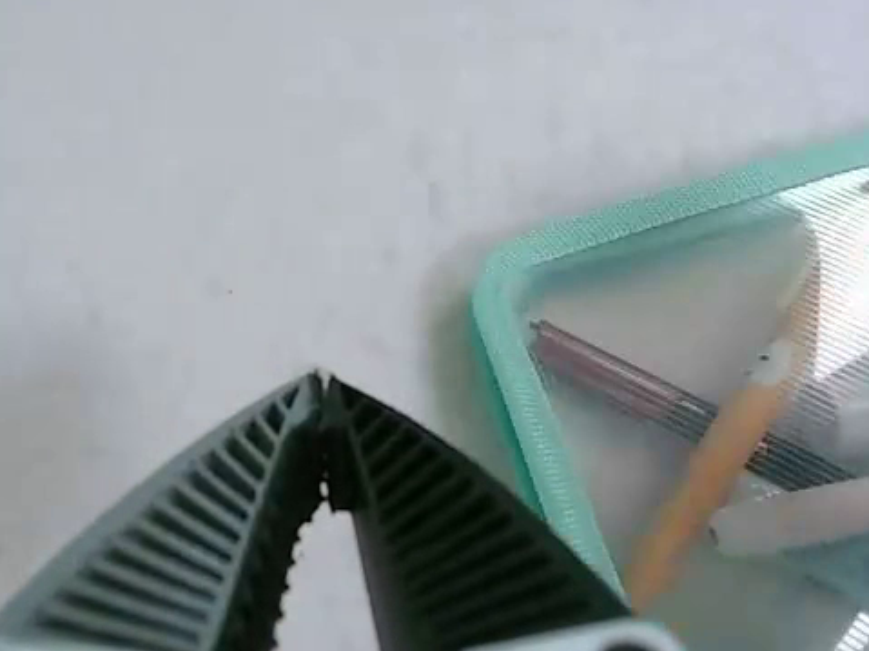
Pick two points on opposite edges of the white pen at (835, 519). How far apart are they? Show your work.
Actual size ≈ 1.2 cm
Edge pixels: (828, 485), (839, 538)
Size in the image = √((839 − 828)² + (538 − 485)²) = 54 px
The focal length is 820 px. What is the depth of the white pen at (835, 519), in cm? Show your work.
Depth = focal length × actual size / size in the image = 820 × 1.2 / 54 = 18.2 cm
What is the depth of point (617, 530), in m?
0.208
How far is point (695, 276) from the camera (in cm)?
23.1
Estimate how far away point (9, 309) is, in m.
0.237
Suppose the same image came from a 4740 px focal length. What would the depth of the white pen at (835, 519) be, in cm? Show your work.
Depth = focal length × actual size / size in the image = 4740 × 1.2 / 54 = 105.3 cm
